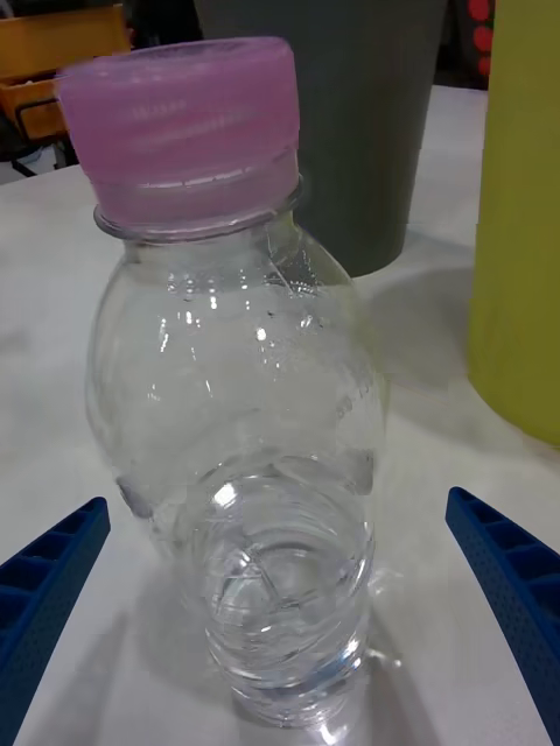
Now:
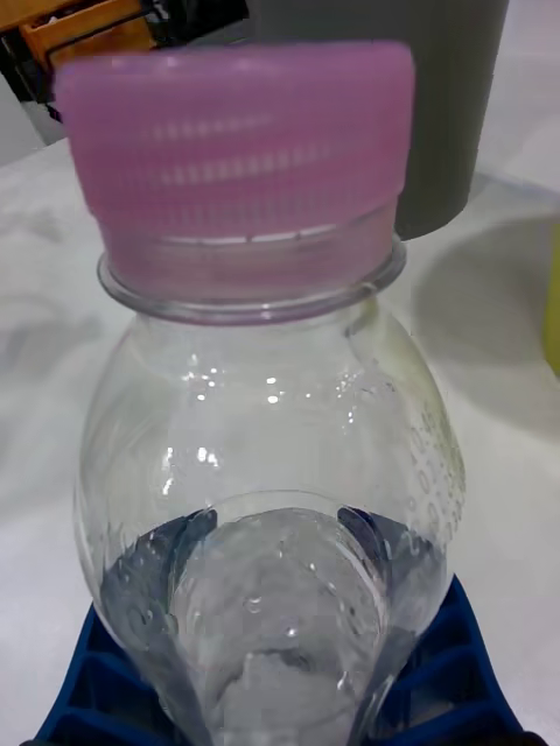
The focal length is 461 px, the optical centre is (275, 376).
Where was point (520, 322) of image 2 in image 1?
[450, 347]
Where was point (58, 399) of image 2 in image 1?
out of view
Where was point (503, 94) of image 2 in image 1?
[433, 177]
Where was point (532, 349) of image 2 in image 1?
[460, 369]
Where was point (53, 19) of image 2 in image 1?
[29, 82]
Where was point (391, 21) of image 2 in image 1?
[336, 70]
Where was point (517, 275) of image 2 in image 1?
[446, 309]
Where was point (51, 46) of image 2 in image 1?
[23, 103]
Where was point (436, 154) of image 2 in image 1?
[375, 197]
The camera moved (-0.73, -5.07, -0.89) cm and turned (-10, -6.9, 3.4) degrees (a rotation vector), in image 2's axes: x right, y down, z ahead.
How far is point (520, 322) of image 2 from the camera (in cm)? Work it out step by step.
Match in image 1: (450, 347)
Lens distortion: small
Corrected for the turn = (450, 347) rotated by (10, 6.9, -3.4) degrees = (519, 247)
Shift in y = 247 − 322 = -75 px
Pixels from centre = 247 − 376 = -129 px
Depth = (focal length × move down − pixels from centre × move ahead) / shift = (461 × (-5.07) − (-129) × (-0.89)) / (-75) = (-2337.27 − 114.81) / (-75) = -2452.08 / (-75) = 32.7 cm
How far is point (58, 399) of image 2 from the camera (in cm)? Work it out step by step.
Match in image 1: out of view, so can't triangulate
Depth by eye ≈ 38.7 cm
